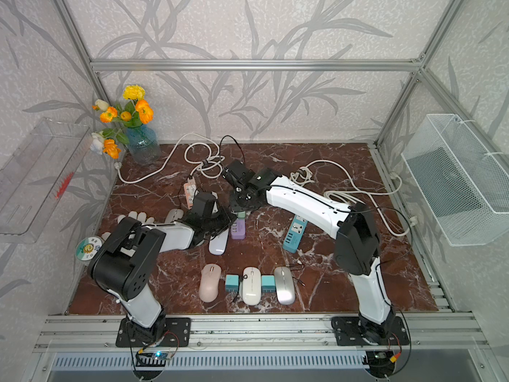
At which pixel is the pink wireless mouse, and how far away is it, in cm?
(210, 274), 82.8 cm
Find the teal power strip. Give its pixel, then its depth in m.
(291, 243), 0.895 m
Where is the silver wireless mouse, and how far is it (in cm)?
(284, 279), 82.7 cm
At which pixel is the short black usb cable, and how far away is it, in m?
(293, 265), 0.874 m
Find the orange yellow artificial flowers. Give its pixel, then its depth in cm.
(135, 111), 80.7 cm
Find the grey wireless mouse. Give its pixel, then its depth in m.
(173, 213), 0.975 m
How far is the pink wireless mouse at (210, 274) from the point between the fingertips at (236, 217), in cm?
20.9
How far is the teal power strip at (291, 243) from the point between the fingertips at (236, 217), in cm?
21.0
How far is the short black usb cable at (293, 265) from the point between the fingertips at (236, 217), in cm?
25.0
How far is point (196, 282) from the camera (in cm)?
83.9
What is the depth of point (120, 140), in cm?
92.9
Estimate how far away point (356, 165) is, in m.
1.15
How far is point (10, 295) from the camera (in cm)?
65.8
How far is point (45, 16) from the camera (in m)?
0.77
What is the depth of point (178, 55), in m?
0.95
